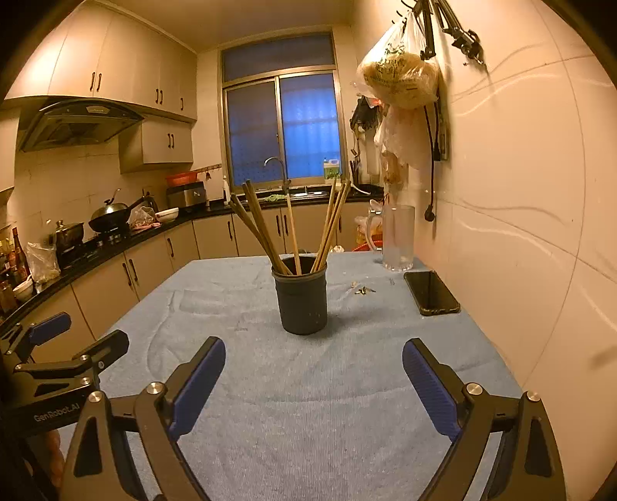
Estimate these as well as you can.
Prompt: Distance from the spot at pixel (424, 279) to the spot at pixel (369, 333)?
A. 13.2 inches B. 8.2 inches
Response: B

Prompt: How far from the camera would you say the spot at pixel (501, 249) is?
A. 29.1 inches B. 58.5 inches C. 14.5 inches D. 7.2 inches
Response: C

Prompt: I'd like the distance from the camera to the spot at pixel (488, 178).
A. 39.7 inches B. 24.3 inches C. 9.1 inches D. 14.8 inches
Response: D

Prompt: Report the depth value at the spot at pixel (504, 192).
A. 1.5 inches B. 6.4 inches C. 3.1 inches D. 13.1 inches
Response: D

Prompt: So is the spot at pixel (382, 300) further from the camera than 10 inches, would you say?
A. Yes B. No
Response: A

